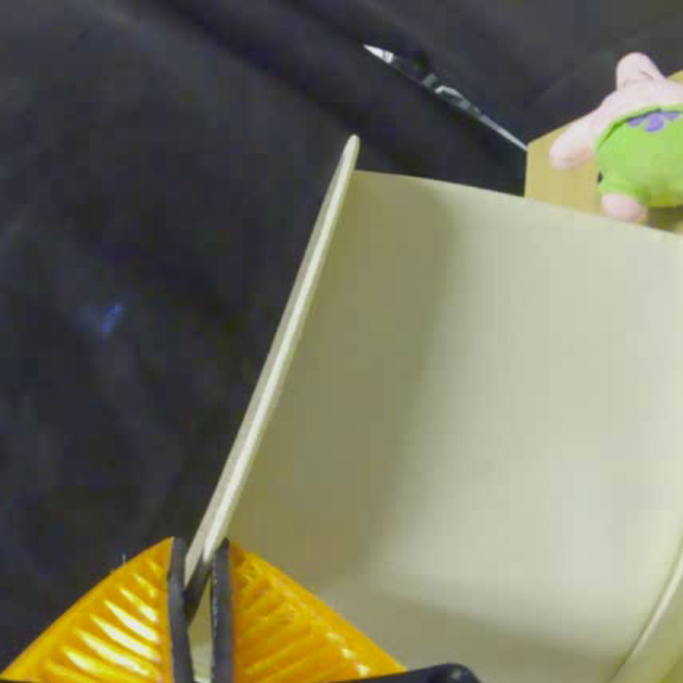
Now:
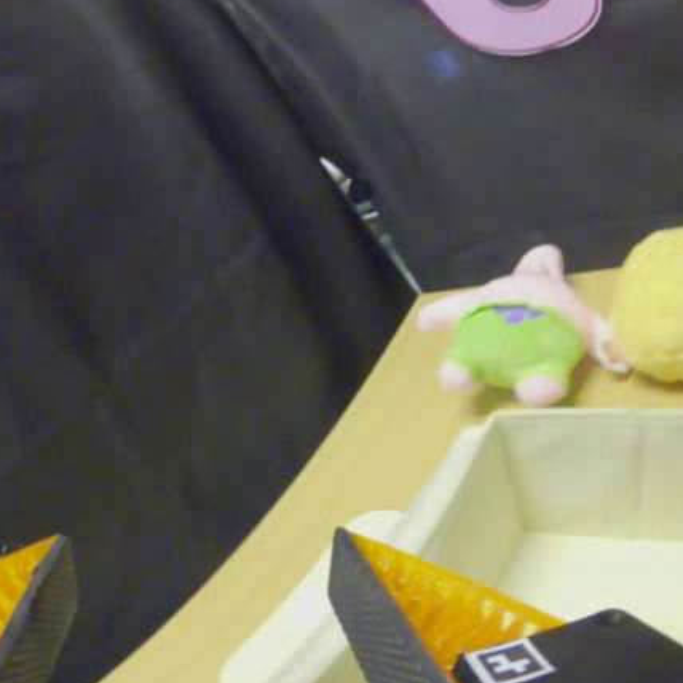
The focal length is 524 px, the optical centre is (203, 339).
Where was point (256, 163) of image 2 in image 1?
[302, 71]
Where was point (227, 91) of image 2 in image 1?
[233, 13]
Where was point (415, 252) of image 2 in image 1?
[502, 107]
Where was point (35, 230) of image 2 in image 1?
[107, 206]
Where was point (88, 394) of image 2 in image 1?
[242, 362]
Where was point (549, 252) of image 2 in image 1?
[638, 59]
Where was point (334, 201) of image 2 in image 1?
[399, 82]
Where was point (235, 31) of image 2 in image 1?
out of view
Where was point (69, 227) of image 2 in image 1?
[142, 191]
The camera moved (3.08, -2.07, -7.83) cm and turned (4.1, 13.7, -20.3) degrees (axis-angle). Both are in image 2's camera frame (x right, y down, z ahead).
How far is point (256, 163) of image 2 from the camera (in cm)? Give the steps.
In image 1: (302, 71)
Lens distortion: too large to triangulate
Depth by eye ≈ 75.7 cm
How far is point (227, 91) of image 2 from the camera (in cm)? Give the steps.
In image 1: (233, 13)
Lens distortion: too large to triangulate
Depth by eye ≈ 73.5 cm
